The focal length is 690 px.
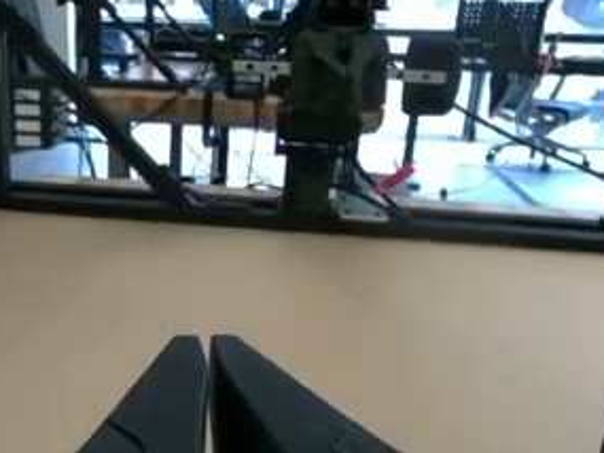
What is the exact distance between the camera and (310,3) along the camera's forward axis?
61.6 centimetres

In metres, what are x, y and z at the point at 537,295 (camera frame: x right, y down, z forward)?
(0.202, 0.062, 0.659)

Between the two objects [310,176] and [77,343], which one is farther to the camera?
[310,176]

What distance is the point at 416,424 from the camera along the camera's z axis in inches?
16.94

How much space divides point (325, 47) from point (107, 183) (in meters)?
0.377

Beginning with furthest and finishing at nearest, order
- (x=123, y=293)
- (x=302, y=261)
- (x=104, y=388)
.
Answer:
(x=302, y=261)
(x=123, y=293)
(x=104, y=388)

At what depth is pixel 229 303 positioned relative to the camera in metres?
0.574

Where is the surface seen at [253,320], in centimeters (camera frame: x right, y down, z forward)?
(-4.0, 7.5, 54.7)

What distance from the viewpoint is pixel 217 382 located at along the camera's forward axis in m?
0.091

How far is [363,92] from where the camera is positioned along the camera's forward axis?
563 mm

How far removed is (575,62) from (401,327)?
341.5 cm

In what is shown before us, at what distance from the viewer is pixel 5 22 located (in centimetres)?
70.3

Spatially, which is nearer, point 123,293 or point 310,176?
point 123,293

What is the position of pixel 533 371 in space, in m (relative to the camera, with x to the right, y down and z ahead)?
(0.157, 0.102, 0.516)

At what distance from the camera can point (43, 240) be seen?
2.234 feet

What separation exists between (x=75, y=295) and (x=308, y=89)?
0.841ft

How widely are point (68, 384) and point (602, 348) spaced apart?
39.5 cm

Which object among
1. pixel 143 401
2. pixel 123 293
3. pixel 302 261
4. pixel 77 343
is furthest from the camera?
pixel 302 261

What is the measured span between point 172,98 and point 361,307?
115.7cm

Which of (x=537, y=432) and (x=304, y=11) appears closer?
(x=537, y=432)

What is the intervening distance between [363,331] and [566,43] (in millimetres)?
3510

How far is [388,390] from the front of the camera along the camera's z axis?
1.527 feet

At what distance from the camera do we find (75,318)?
0.515 metres
